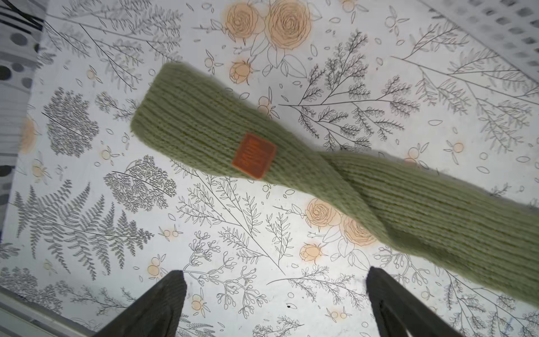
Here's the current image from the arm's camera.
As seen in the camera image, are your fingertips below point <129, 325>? no
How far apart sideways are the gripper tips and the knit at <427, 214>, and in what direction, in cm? right by 13.4 cm
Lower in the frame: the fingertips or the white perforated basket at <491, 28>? the fingertips
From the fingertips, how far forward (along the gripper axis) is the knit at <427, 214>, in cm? about 6.8 cm
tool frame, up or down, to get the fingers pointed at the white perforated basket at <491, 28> up
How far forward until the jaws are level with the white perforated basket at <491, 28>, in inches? about 4.8 in
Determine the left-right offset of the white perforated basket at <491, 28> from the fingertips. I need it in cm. right by 17.6 cm
